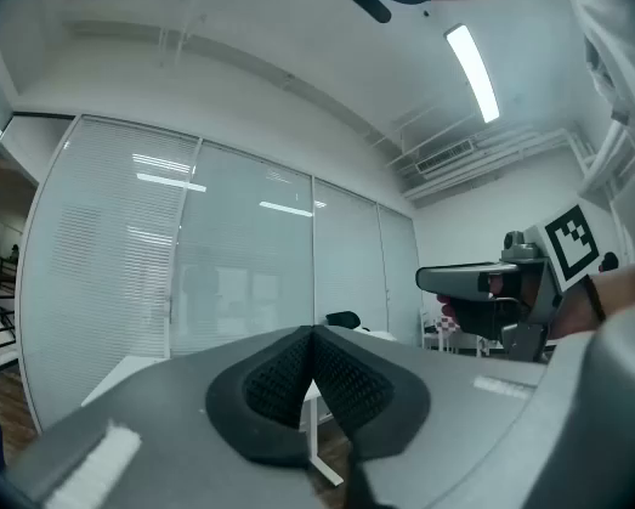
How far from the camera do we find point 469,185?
2.44m

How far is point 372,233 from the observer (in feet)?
7.00

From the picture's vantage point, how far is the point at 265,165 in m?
1.44

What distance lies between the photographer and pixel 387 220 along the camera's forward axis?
7.997 ft

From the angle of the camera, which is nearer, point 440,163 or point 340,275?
point 340,275

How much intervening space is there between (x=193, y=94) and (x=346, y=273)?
7.233 feet

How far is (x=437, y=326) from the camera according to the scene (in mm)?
2323

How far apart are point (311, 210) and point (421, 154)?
2.39 metres

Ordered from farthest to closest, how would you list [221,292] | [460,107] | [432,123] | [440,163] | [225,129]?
[440,163], [432,123], [460,107], [225,129], [221,292]

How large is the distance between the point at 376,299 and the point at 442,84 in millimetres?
2648

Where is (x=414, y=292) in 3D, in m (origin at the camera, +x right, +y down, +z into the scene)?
(1.413, 0.569, 2.503)

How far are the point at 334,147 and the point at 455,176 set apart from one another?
1965mm

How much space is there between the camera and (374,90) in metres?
1.64

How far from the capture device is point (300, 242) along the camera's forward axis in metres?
1.50

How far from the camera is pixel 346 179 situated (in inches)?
81.22

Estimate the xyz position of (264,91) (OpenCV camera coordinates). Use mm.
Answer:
(-603, -1814, 1553)

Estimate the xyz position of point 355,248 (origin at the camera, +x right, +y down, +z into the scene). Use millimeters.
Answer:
(394, -61, 1898)

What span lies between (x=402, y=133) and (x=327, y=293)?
8.093 ft

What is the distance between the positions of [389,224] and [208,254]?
87.29 inches

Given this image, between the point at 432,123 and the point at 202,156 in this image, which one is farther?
the point at 432,123

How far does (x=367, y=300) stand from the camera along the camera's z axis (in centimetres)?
185.3

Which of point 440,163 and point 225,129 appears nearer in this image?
point 225,129

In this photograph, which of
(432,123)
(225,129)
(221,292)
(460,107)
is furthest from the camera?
(432,123)
